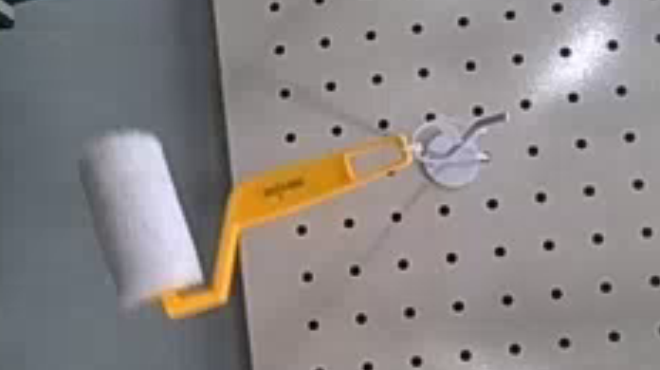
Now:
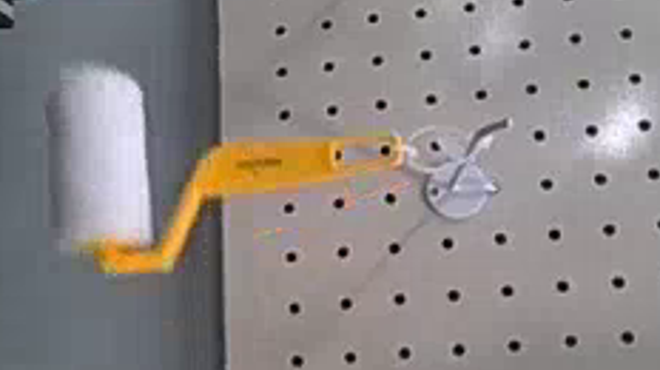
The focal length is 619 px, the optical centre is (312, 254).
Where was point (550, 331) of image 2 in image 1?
[538, 285]
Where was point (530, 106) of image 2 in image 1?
[517, 76]
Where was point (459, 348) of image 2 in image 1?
[458, 305]
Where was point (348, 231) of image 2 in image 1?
[353, 204]
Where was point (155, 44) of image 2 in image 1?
[147, 20]
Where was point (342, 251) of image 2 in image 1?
[348, 222]
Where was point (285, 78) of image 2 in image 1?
[283, 56]
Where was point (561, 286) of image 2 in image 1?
[548, 244]
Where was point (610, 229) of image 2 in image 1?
[590, 190]
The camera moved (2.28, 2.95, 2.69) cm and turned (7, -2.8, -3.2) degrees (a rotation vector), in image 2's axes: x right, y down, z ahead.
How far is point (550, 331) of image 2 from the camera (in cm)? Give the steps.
In image 1: (538, 285)
Lens distortion: small
Corrected for the turn = (538, 285) rotated by (-7, 2.8, 3.2) degrees = (572, 377)
Disparity in y = 377 - 331 = 46 px
Pixels from centre = 377 - 254 = 123 px
Depth = (focal length × move down - pixels from centre × move ahead) / disparity = (619 × 2.95 - 123 × 2.69) / 46 = (1826.05 - 330.87) / 46 = 1495.18 / 46 = 32.5 cm
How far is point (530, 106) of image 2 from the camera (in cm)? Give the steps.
In image 1: (517, 76)
Lens distortion: small
Corrected for the turn = (517, 76) rotated by (-7, 2.8, 3.2) degrees = (553, 165)
Disparity in y = 165 - 106 = 59 px
Pixels from centre = 165 - 254 = -89 px
Depth = (focal length × move down - pixels from centre × move ahead) / disparity = (619 × 2.95 - (-89) × 2.69) / 59 = (1826.05 - (-239.41)) / 59 = 2065.46 / 59 = 35.0 cm
